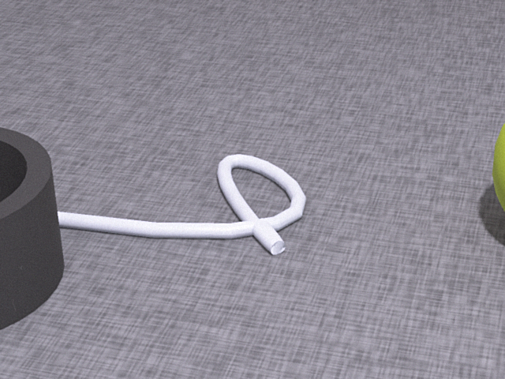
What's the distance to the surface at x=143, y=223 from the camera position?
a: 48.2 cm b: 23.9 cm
a: 48.2 cm
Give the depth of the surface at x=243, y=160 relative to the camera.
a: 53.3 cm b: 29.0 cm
a: 53.3 cm
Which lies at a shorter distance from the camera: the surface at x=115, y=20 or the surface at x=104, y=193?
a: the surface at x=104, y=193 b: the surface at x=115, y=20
a: the surface at x=104, y=193
